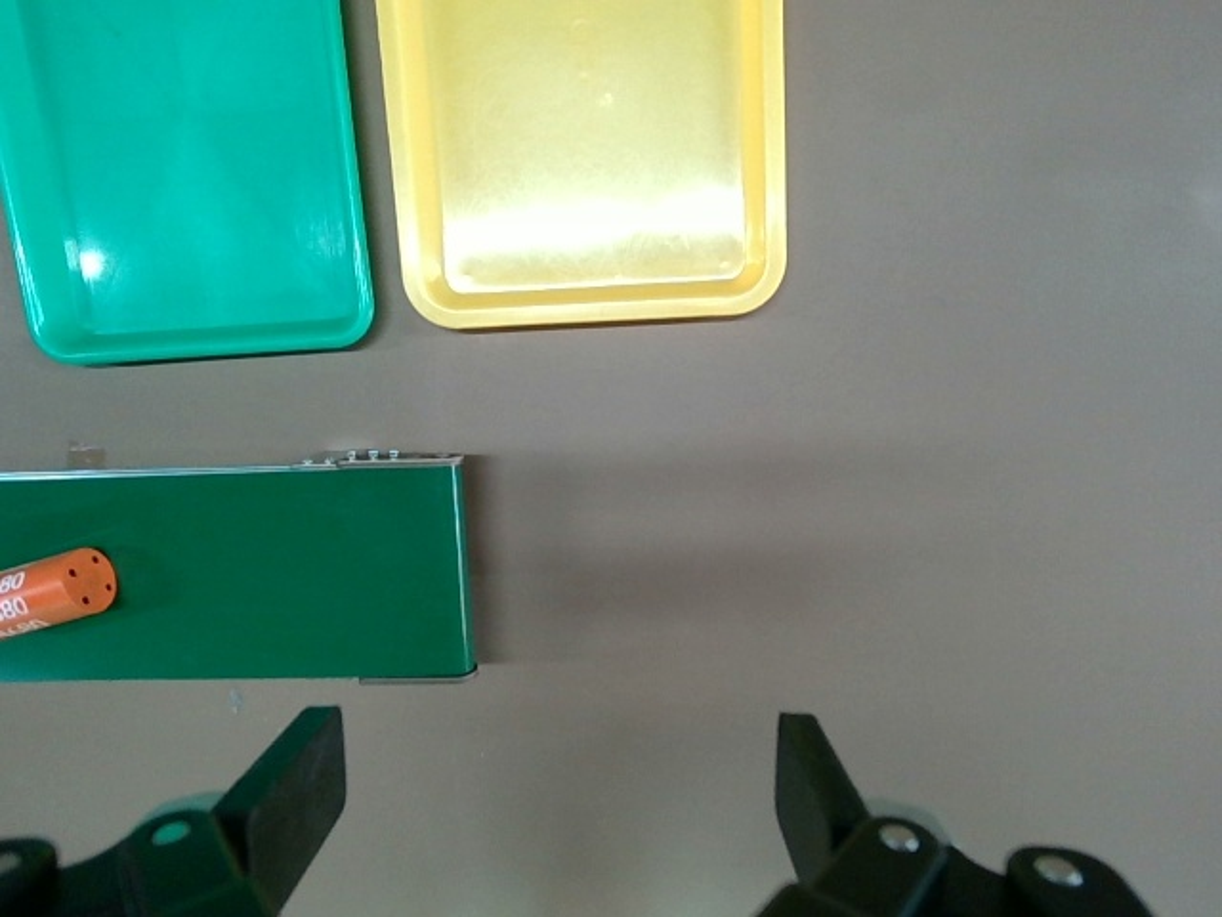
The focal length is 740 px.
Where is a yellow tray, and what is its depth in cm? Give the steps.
Location: (583, 153)
Opposite edges: (392, 165), (786, 159)
Apparent size = sqrt((786 - 392)**2 + (165 - 159)**2) = 394 px
Physical size ~ 26.9 cm
Depth = focal length * physical size / apparent size = 740 * 26.9 / 394 = 50.5 cm
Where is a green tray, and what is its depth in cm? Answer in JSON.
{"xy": [182, 172], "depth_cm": 52.7}
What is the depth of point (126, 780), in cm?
61.6
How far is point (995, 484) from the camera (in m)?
0.55
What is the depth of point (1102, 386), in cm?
53.4
